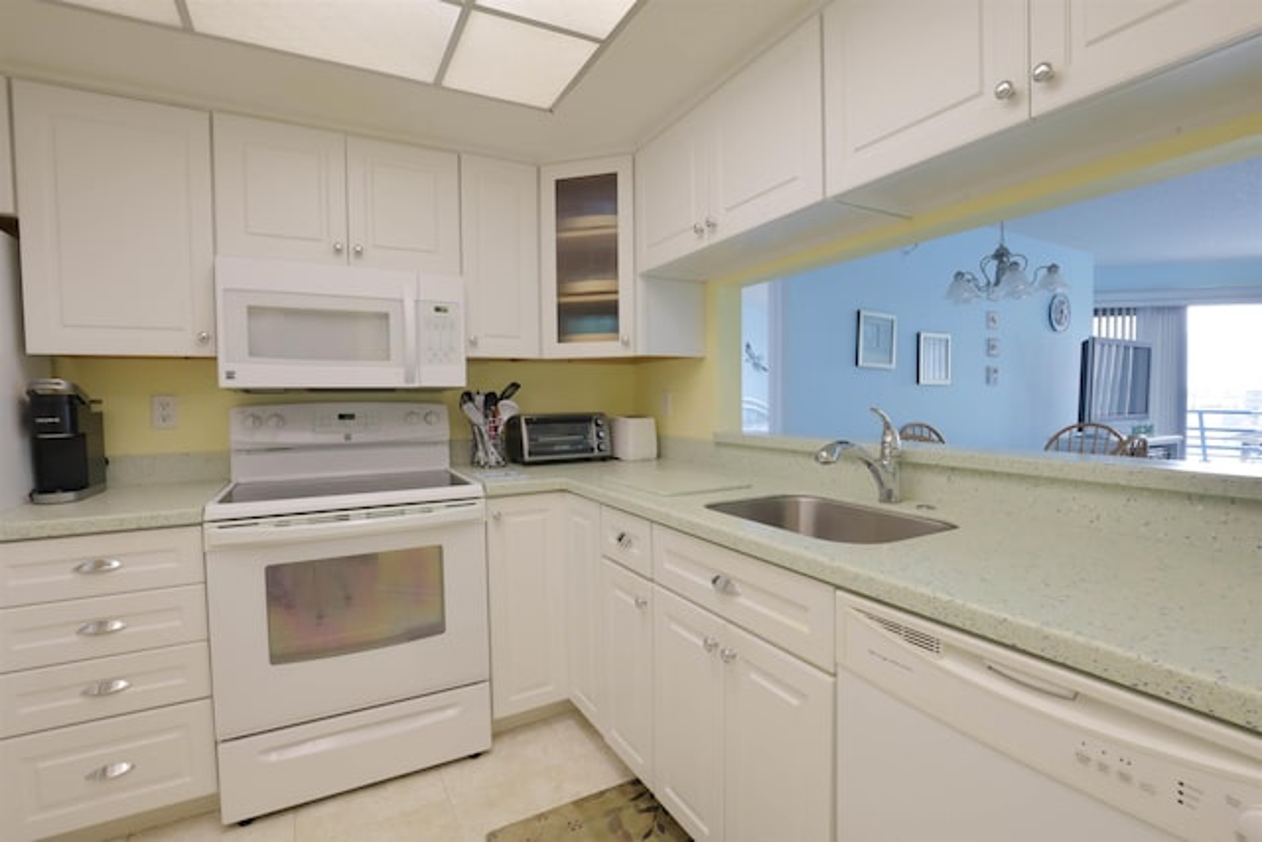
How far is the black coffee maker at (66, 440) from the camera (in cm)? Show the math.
Edge pixels: (62, 379), (70, 501)
Actual size: about 36.0 cm
Size in pixels = sqrt((70 - 62)^2 + (501 - 379)^2) = 122 px
Focal length: about 580 px
Distance from the camera = focal length * actual size / size in pixels = 580 * 36.0 / 122 = 171.1 cm
